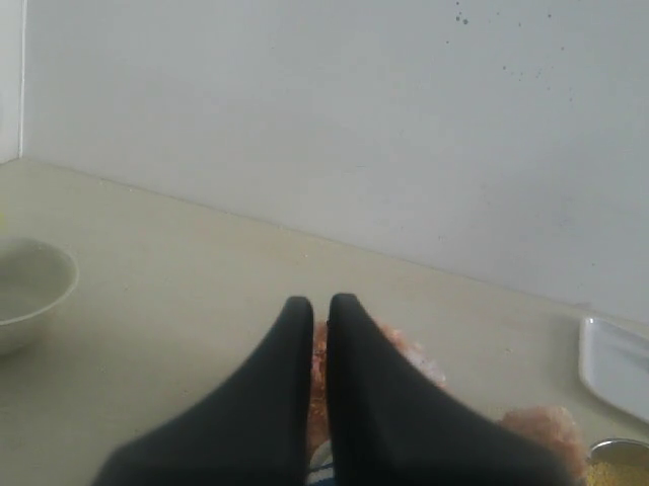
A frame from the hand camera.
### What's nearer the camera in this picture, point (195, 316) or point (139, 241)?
Comparing how far point (195, 316) and point (139, 241) are from the camera, the nearer is point (195, 316).

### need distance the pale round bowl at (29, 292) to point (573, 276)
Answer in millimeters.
The direct distance between the pale round bowl at (29, 292) and point (573, 276) works out to 673 mm.

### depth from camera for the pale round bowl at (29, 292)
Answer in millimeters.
Along the camera's viewing axis, the pale round bowl at (29, 292) is 450 mm out.

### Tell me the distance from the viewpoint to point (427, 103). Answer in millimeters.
The z-distance from the camera to point (427, 103) is 634 mm.

